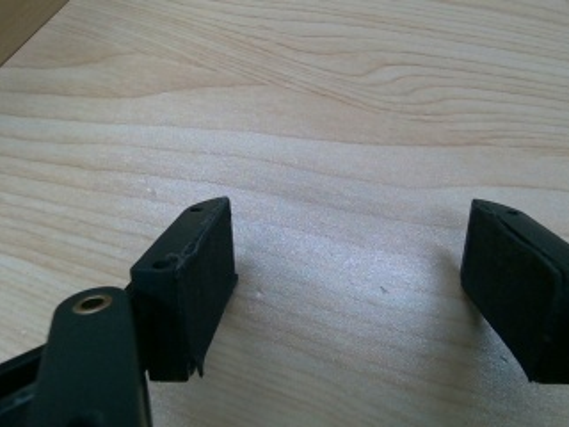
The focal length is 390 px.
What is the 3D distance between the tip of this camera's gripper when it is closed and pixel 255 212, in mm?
29

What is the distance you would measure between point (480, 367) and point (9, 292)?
125 millimetres

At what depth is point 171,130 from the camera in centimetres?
13.4

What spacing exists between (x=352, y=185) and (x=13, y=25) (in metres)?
0.14

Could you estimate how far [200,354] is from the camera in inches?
2.77

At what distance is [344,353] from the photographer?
0.10 metres

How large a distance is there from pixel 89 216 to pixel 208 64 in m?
0.07

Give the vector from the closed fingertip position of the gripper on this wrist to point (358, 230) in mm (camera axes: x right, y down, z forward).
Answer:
(3, -4, 0)

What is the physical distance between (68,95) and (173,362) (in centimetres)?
11.9

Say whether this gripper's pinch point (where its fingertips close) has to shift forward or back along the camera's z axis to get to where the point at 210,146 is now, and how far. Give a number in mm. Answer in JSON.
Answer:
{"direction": "forward", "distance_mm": 18}

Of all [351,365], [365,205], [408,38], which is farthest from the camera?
[408,38]

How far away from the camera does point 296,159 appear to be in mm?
125

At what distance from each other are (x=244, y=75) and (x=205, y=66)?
0.02 meters

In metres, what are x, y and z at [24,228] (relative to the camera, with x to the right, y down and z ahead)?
(-0.076, 0.004, 0.119)

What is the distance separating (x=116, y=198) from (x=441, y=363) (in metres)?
0.10

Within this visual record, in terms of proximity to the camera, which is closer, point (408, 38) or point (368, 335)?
point (368, 335)

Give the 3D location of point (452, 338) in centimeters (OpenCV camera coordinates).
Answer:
(4.3, 3.2, 9.5)

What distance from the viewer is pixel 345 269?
106mm

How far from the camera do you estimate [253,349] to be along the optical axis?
0.10 m

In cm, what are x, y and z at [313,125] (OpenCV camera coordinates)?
(1.0, -3.0, 13.1)

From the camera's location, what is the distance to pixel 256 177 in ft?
0.40

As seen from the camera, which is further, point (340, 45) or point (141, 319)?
point (340, 45)

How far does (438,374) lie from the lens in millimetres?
91

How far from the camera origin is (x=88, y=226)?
0.12 metres

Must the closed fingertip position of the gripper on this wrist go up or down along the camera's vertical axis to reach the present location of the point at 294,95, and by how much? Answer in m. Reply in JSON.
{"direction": "up", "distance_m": 0.051}

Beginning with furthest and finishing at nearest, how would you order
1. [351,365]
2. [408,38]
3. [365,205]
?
[408,38], [365,205], [351,365]

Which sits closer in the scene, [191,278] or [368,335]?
[191,278]
